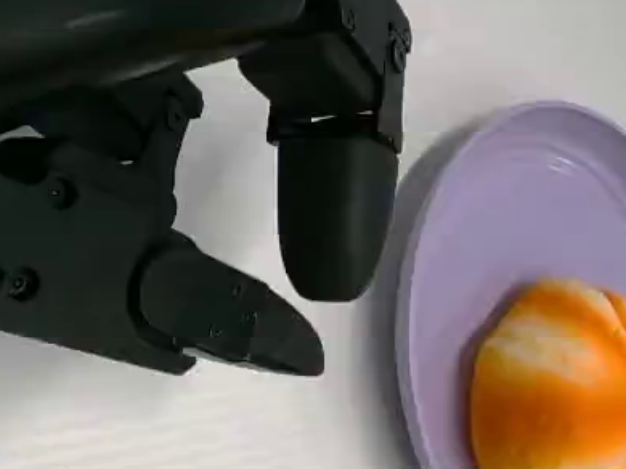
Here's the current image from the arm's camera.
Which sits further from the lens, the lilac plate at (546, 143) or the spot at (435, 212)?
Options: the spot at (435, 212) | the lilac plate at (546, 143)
the lilac plate at (546, 143)
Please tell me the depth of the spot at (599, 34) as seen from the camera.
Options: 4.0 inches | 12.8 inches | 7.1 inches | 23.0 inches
12.8 inches
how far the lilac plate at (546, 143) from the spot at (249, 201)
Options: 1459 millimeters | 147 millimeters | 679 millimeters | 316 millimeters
147 millimeters
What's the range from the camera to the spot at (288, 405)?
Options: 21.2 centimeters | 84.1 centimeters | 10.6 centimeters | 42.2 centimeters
21.2 centimeters
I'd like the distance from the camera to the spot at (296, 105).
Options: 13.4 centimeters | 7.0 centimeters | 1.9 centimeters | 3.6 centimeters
13.4 centimeters
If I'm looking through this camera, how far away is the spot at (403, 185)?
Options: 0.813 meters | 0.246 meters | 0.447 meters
0.246 meters
